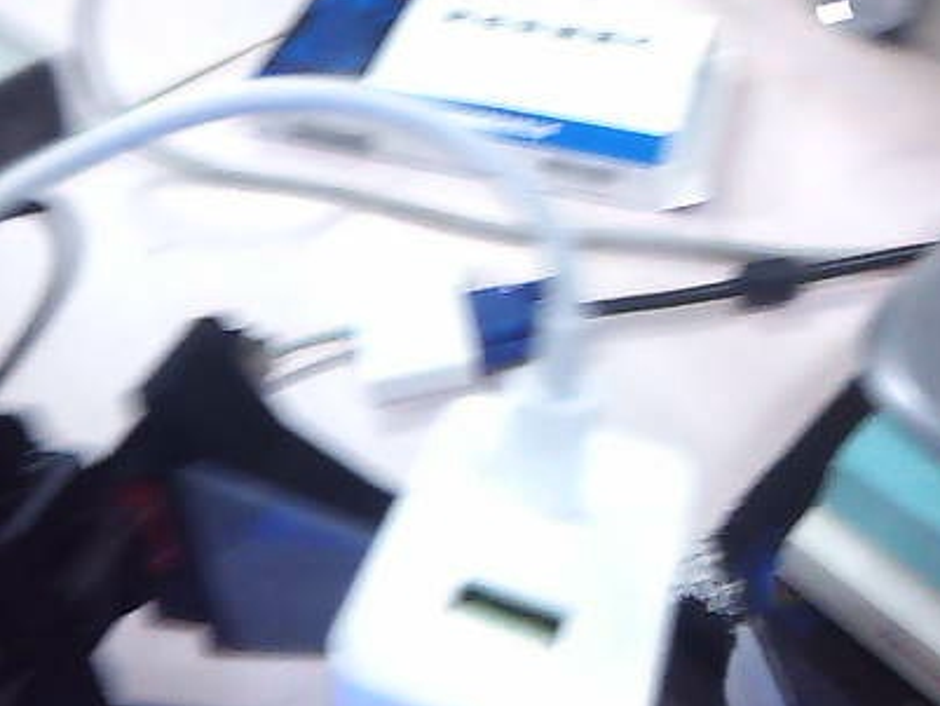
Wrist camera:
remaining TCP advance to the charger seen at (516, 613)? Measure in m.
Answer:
0.015
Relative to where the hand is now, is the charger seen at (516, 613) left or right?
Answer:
right
